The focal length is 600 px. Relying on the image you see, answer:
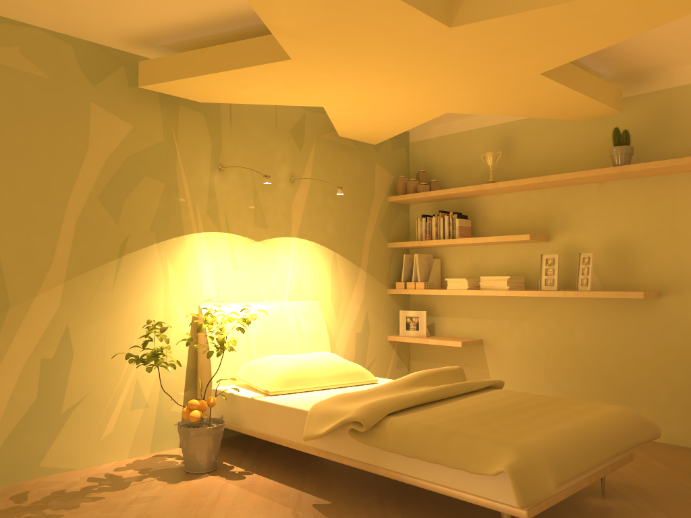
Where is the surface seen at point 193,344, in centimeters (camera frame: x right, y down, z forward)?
(-97, 54, 382)

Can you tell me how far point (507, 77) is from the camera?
327cm

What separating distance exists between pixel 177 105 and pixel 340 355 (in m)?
2.23

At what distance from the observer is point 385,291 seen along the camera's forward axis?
16.9 ft

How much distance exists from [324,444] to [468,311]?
2.34 meters

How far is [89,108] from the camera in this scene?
339cm

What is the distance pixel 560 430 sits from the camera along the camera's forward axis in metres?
2.44

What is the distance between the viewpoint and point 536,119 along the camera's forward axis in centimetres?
455

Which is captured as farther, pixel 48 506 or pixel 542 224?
pixel 542 224

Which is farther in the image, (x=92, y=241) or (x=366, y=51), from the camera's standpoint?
(x=92, y=241)

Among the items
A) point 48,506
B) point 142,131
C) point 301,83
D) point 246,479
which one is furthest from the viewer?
point 142,131

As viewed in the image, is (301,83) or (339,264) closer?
(301,83)

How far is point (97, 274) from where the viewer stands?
3399mm

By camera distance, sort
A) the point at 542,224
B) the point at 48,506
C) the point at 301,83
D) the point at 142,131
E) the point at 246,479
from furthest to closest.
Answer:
the point at 542,224 > the point at 142,131 > the point at 301,83 > the point at 246,479 > the point at 48,506

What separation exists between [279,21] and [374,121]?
5.50ft

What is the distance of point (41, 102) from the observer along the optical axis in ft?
10.5

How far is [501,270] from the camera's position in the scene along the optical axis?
4724 millimetres

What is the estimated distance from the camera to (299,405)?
313 centimetres

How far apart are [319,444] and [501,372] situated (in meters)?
2.21

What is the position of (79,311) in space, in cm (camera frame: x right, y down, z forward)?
(-148, 29, 332)

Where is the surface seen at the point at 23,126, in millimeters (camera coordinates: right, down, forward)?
(-1691, -697, 3146)

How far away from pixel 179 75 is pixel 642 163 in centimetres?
282

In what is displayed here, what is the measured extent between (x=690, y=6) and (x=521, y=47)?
0.71 meters
